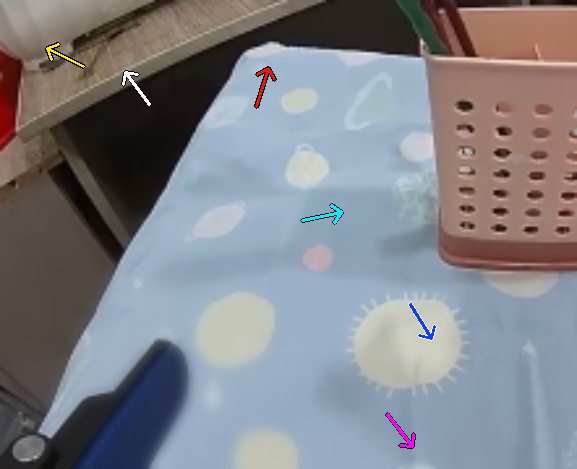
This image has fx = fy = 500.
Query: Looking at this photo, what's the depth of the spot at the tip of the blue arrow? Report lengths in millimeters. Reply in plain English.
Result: The spot at the tip of the blue arrow sits 277 millimetres from the camera.
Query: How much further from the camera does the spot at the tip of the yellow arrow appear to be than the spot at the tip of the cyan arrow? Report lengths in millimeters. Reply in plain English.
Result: The depth of the spot at the tip of the yellow arrow exceeds that of the spot at the tip of the cyan arrow by 190 millimetres.
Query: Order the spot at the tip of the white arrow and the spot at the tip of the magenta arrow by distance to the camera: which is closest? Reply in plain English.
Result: The spot at the tip of the white arrow and the spot at the tip of the magenta arrow differ in depth, and the closer of them is the spot at the tip of the magenta arrow.
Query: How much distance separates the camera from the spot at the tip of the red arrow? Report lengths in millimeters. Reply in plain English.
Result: The spot at the tip of the red arrow appears at a camera distance of 492 millimetres.
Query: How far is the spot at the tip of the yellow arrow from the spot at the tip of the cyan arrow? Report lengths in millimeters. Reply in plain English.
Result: The spot at the tip of the yellow arrow and the spot at the tip of the cyan arrow sit about 446 millimetres from each other.
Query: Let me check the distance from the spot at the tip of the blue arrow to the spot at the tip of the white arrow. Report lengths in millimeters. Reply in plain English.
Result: Taking depth into account, the spot at the tip of the blue arrow and the spot at the tip of the white arrow are 402 millimetres apart.
